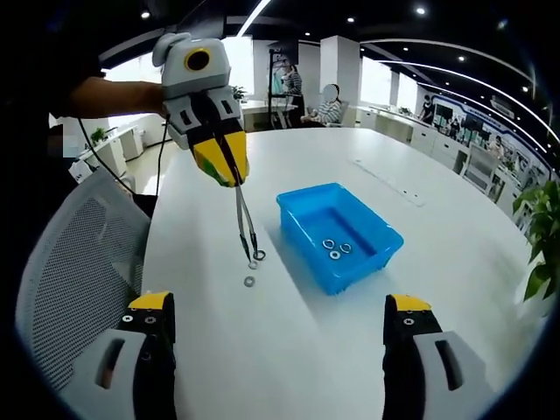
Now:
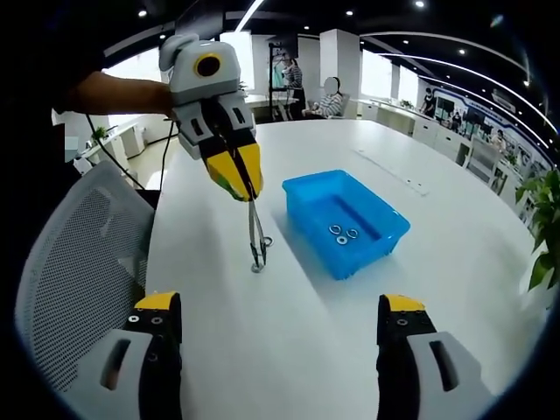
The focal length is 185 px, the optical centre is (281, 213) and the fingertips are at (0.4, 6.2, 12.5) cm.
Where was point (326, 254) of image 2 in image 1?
[319, 269]
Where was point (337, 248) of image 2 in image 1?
[330, 263]
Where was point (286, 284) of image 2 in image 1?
[278, 298]
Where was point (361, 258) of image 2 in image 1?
[354, 273]
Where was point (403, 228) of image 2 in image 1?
[397, 244]
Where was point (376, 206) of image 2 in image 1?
[370, 220]
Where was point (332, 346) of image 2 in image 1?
[322, 359]
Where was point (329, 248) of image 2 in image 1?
[322, 263]
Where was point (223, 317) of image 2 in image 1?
[216, 326]
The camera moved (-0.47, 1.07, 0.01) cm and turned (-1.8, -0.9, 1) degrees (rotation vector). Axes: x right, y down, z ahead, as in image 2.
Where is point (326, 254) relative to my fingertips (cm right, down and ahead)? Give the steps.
Same point in image 1: (319, 269)
Lens distortion: small
Corrected for the turn = (319, 269) rotated by (1.8, 0.9, -1) degrees = (323, 262)
Shift in y = 262 - 254 = 8 px, too small to triangulate
Estimated depth ~ 21.2 cm
Right of the camera ~ 5.4 cm
Down from the camera ~ 4.9 cm
Offset = (right, down, depth) - fingertips = (5.4, 4.9, 21.2) - (0.4, 6.2, 12.5) = (5.0, -1.3, 8.7) cm
Between the fingers? no
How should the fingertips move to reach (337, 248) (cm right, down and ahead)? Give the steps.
Same point in image 1: (330, 263)
Lens distortion: small
Corrected for the turn = (330, 263) rotated by (1.8, 0.9, -1) degrees = (334, 256)
Shift in y = 256 - 248 = 8 px, too small to triangulate
Estimated depth ~ 18.5 cm
Right of the camera ~ 5.8 cm
Down from the camera ~ 3.7 cm
Offset = (right, down, depth) - fingertips = (5.8, 3.7, 18.5) - (0.4, 6.2, 12.5) = (5.4, -2.5, 6.0) cm
Between the fingers? no
